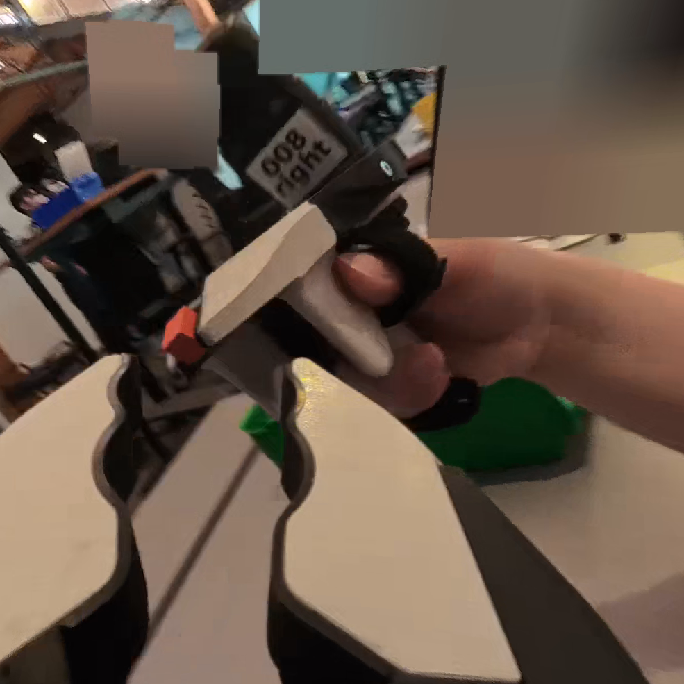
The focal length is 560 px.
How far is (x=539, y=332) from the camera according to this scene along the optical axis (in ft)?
0.889

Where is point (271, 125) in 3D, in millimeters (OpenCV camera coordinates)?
(-36, -94, 258)

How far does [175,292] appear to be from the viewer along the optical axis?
3.179 meters

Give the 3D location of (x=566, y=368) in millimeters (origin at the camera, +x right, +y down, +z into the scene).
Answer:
(95, 14, 284)

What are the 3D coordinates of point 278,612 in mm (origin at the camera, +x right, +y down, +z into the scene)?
(-9, 35, 69)

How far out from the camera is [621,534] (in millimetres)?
414

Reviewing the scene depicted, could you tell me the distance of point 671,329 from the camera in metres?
0.279

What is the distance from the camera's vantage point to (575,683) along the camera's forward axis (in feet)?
0.218

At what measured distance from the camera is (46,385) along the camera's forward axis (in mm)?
2284

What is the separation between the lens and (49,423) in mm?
91

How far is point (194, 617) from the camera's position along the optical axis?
1.610ft

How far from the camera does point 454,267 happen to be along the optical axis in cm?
23.5
